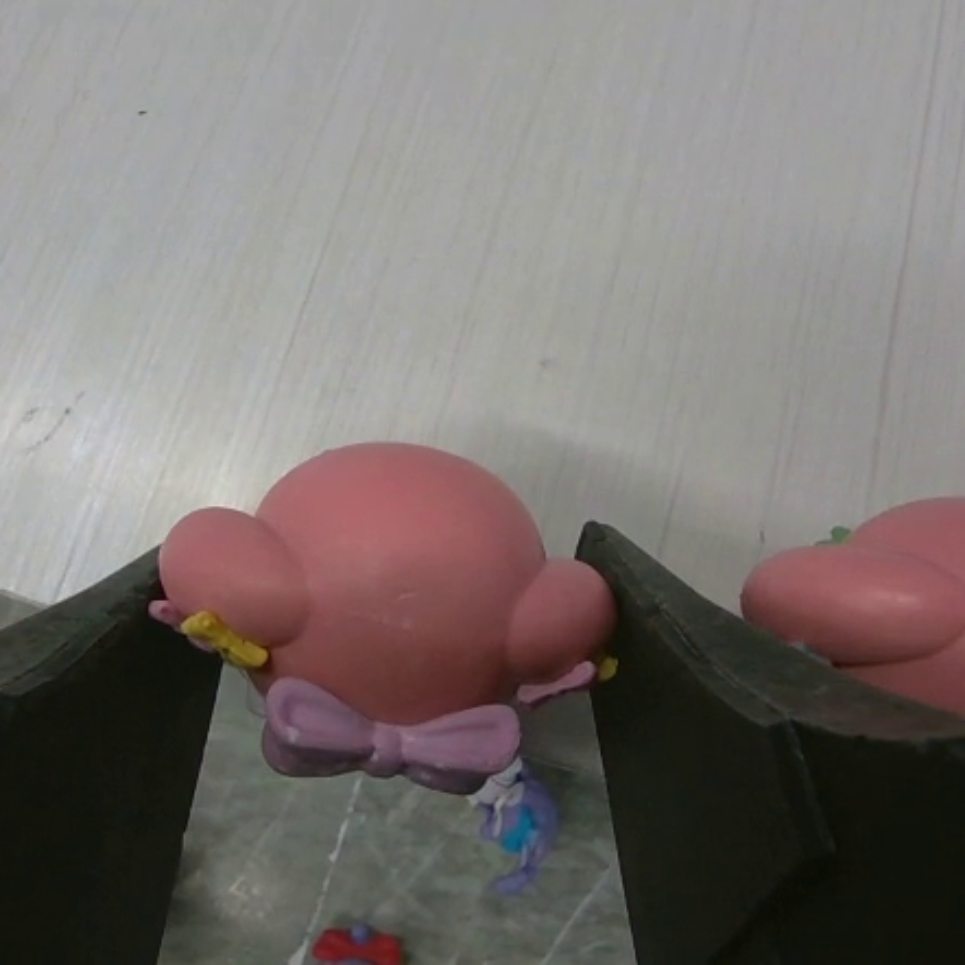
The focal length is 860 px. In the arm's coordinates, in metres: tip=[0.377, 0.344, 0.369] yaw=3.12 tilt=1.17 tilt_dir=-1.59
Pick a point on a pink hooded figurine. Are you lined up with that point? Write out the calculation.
Pink hooded figurine: at (389, 599)
Where the gripper would land if it went straight down: (402, 543)
Gap right in the image ~ 0.001 m
Gap up in the image ~ -0.014 m
Image right, in the arm's axes = (cos(yaw), sin(yaw)) = (cos(3.12), sin(3.12)) = (-1.000, 0.022)
Image up, in the arm's axes = (-sin(yaw), cos(yaw)) = (-0.022, -1.000)
Move = gap right * image right + gap up * image up = 0.001 * (-1.000, 0.022) + (-0.014) * (-0.022, -1.000) = (-0.001, 0.014) m
Goal = tip + move = (0.377, 0.344) + (-0.001, 0.014) = (0.376, 0.358) m
Length of the move = sqrt((-0.001)**2 + 0.014**2) = 0.014 m
Lined up (within 0.02 m)? 0.014 < 0.02, so yes
